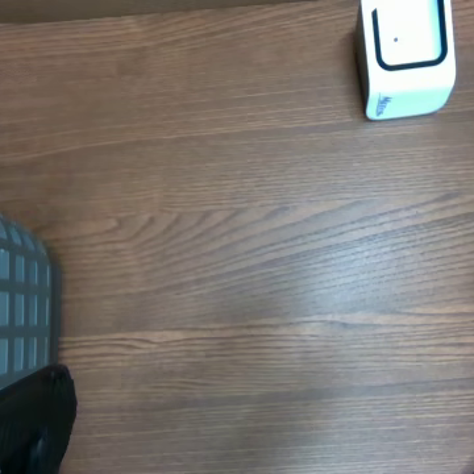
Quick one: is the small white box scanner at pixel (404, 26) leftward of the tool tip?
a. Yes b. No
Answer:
b
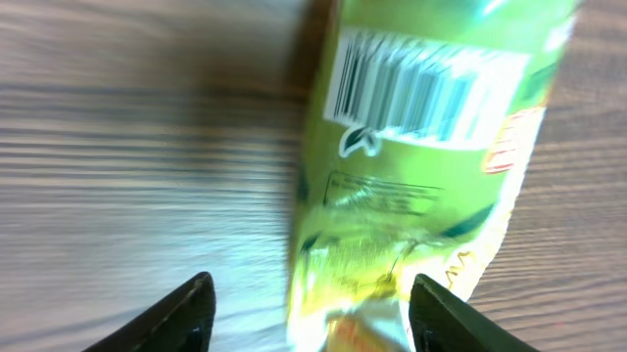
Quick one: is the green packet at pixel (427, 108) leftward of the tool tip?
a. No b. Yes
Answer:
a
